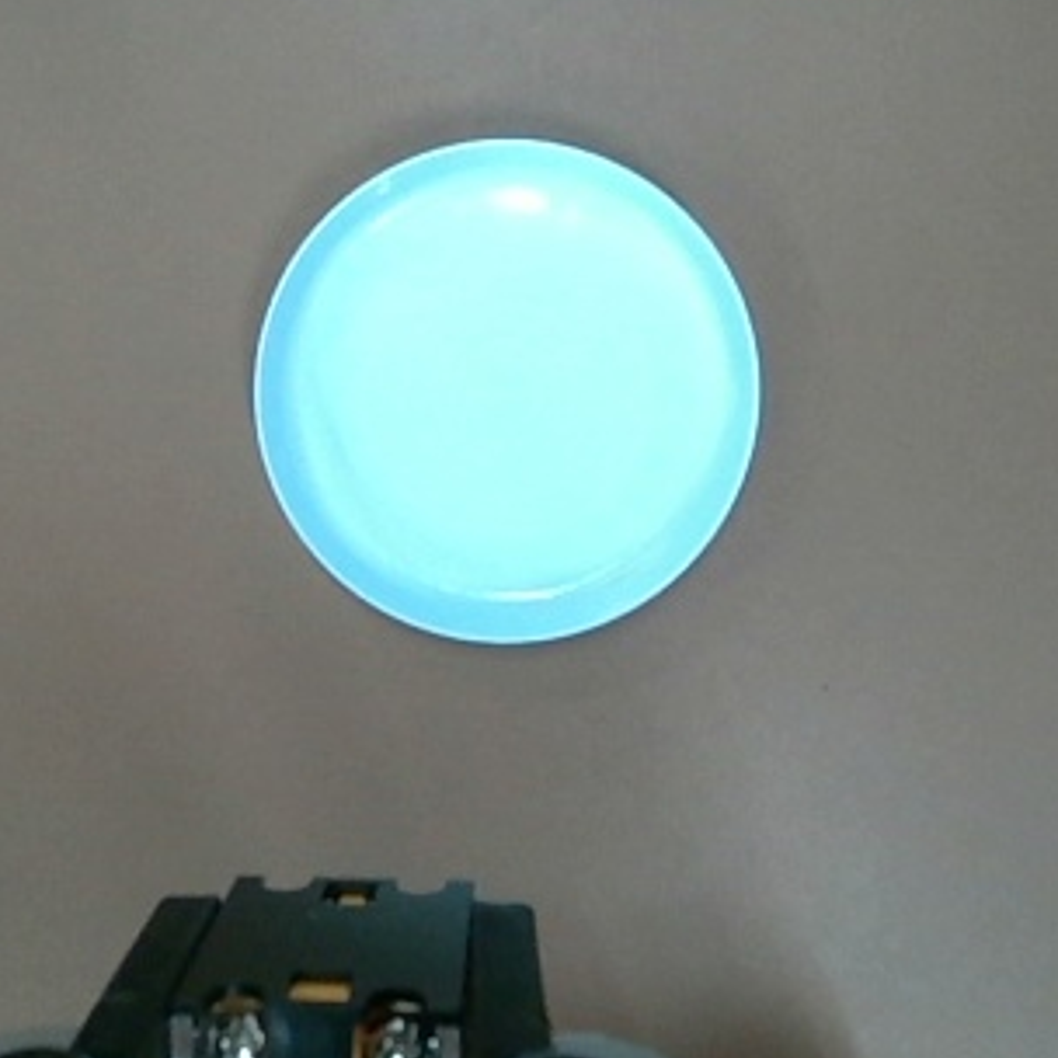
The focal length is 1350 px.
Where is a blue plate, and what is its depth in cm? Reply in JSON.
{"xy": [509, 395], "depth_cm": 51.2}
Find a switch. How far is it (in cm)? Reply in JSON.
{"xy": [325, 1011], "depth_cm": 13.5}
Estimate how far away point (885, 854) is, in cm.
54.0
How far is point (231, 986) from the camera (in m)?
0.140
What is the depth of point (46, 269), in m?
0.517
